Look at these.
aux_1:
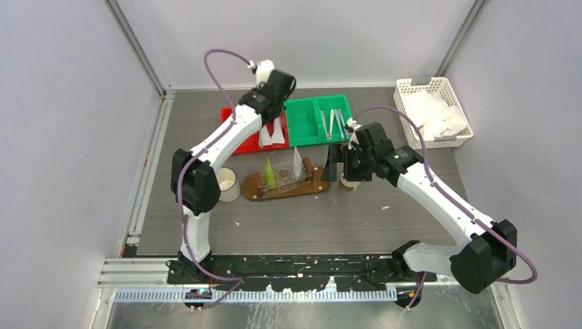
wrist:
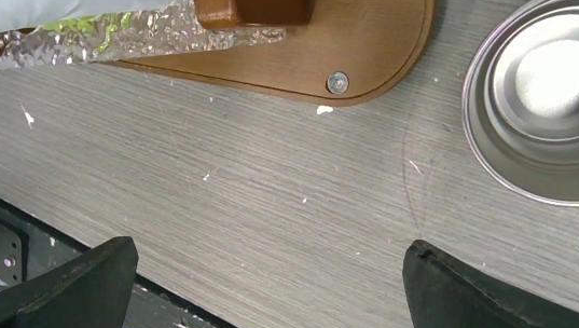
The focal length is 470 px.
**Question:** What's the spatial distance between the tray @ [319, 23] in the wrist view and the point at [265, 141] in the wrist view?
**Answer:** ~9 centimeters

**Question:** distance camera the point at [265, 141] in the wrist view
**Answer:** ~32 centimeters

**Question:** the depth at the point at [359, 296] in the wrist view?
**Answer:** ~32 centimeters

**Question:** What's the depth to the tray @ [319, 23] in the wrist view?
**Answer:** ~26 centimeters

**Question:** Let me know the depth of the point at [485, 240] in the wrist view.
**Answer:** ~27 centimeters

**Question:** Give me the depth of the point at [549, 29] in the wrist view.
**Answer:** ~23 centimeters

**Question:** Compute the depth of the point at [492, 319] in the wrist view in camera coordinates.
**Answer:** ~9 centimeters

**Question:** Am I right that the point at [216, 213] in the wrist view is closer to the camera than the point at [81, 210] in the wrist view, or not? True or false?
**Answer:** true

